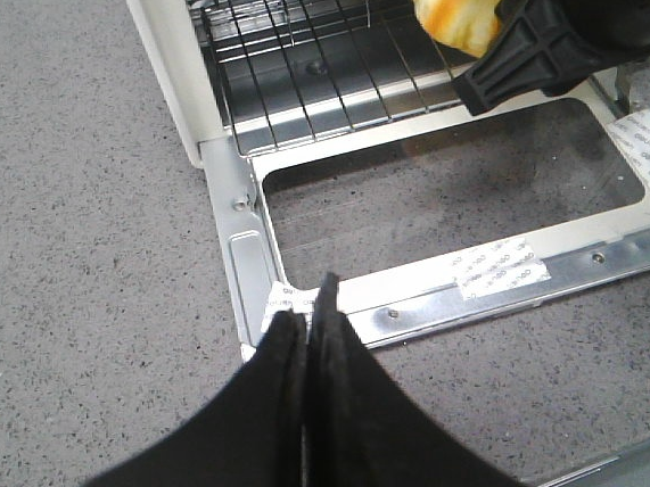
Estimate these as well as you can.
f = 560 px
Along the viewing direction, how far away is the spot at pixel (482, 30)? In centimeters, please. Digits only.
30.9
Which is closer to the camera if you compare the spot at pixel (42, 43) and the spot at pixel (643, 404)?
spot at pixel (643, 404)
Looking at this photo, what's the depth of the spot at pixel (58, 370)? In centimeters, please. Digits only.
33.2
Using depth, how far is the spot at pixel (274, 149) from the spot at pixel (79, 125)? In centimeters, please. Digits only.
18.0
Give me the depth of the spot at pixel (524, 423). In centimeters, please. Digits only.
30.4
